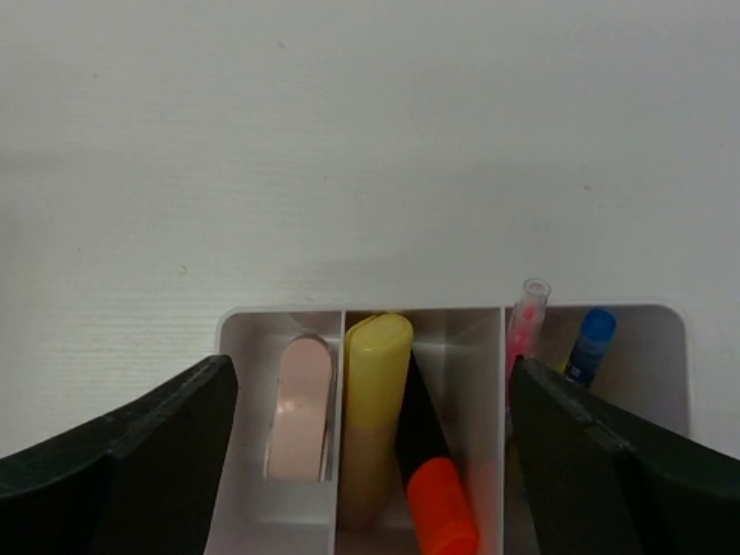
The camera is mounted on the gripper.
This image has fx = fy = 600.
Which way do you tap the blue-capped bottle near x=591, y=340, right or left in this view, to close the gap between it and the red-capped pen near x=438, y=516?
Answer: Left
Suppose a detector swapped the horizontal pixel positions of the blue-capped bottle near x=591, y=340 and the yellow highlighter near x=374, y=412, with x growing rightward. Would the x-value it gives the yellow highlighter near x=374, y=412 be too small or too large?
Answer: Too large
